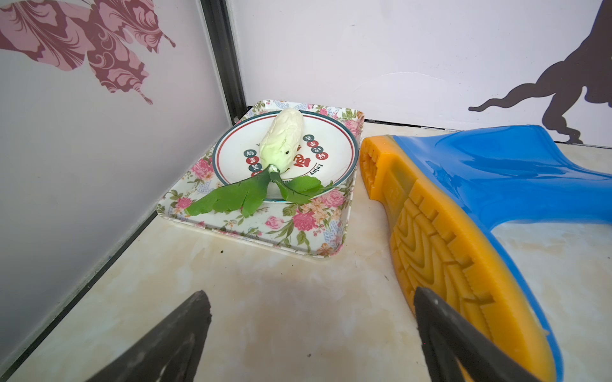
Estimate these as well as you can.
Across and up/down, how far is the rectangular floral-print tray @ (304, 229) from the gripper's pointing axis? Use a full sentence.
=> The sideways and vertical offset from the gripper's axis to the rectangular floral-print tray @ (304, 229) is 0.3 cm left and 5.5 cm down.
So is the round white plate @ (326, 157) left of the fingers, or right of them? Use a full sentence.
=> The round white plate is positioned to the gripper's right.
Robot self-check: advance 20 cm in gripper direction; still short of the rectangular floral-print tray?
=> No.
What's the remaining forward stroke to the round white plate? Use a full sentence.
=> Only counting the approach direction, the round white plate is forward of the fingertip plane by 22.6 cm.
